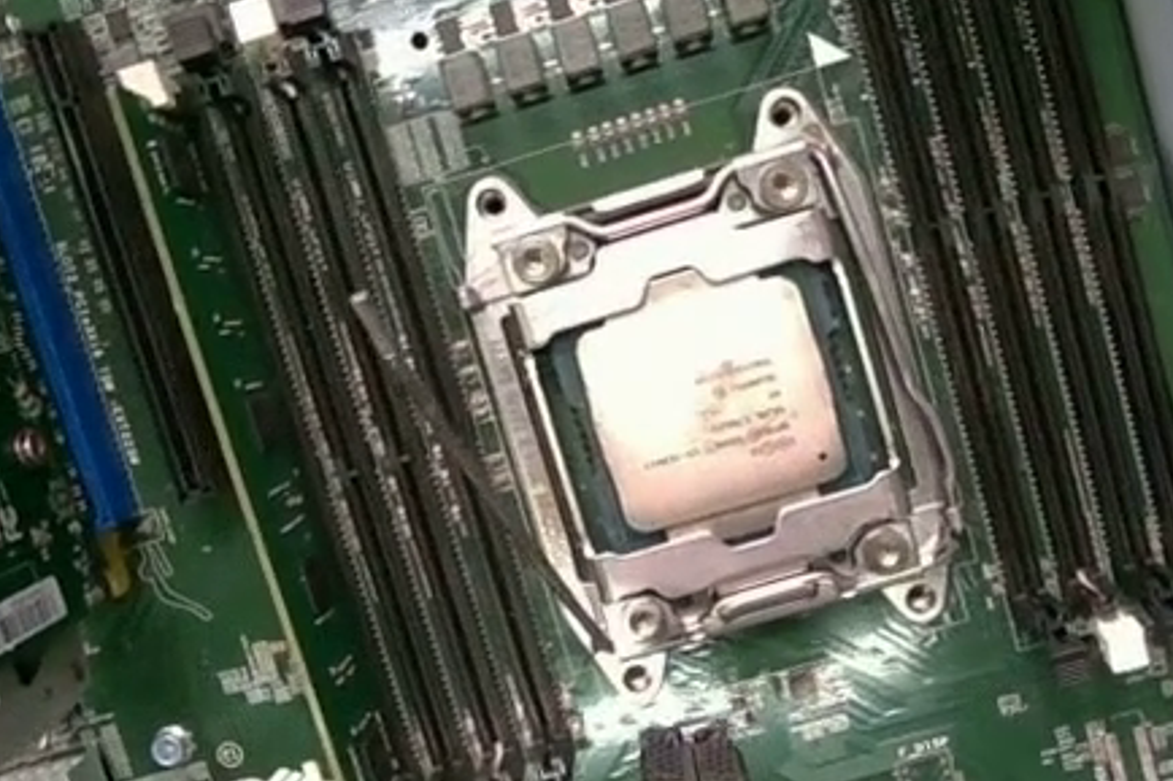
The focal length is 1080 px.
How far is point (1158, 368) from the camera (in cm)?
19.3
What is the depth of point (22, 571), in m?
0.172
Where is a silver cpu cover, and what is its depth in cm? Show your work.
Position in the image: (731, 455)
Opposite edges: (650, 188), (778, 615)
Apparent span = sqrt((778 - 650)^2 + (615 - 188)^2) = 446 px
Real span: about 8.2 cm
Distance from the camera = focal length * real span / apparent span = 1080 * 8.2 / 446 = 19.9 cm
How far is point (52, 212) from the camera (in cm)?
20.3
